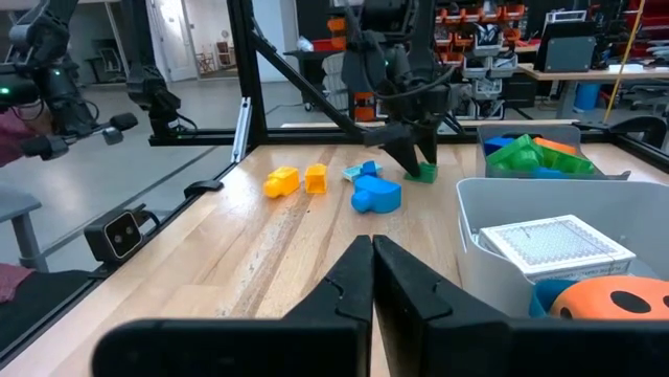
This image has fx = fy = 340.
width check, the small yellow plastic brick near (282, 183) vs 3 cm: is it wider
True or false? True
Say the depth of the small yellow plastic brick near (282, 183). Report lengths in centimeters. 52.4 cm
